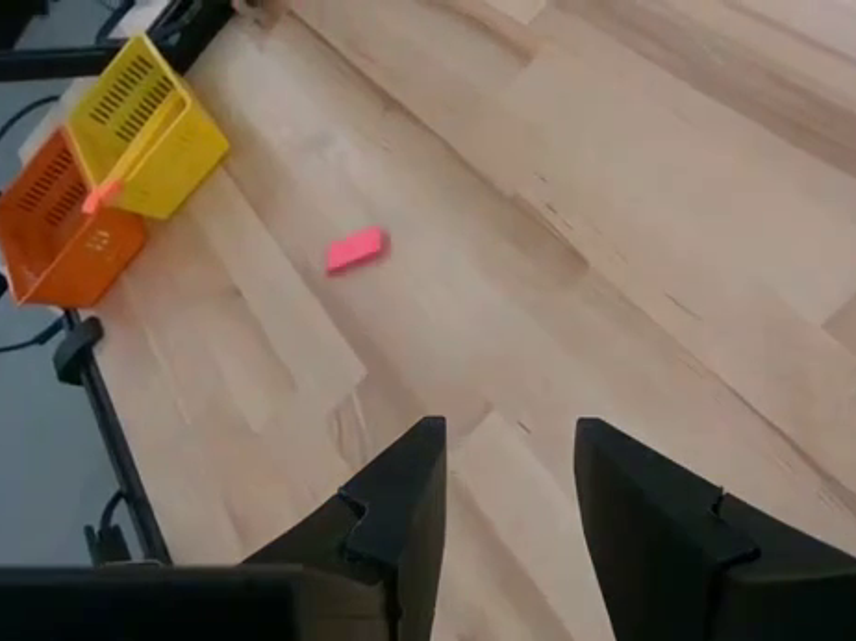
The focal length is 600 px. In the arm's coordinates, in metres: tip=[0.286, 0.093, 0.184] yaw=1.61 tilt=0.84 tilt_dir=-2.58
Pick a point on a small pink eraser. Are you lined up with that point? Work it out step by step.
Small pink eraser: pixel (364, 243)
Where the gripper would land if lowered straight down: (693, 505)
Gap right in the picture ≈ -0.189 m
Gap up in the picture ≈ 0.178 m
Picture right, in the arm's axes = (cos(yaw), sin(yaw)) = (cos(1.61), sin(1.61)) = (-0.039, 0.999)
Picture up, in the arm's axes = (-sin(yaw), cos(yaw)) = (-0.999, -0.039)
Move = gap right × picture right + gap up × picture up = -0.189 × (-0.039, 0.999) + 0.178 × (-0.999, -0.039) = (-0.170, -0.196) m
New position = tip + move = (0.286, 0.093) + (-0.170, -0.196) = (0.116, -0.103) m
Distance to move = √((-0.170)² + (-0.196)²) = 0.259 m
Lined up (within 0.02 m)? 0.259 ≥ 0.02, so no
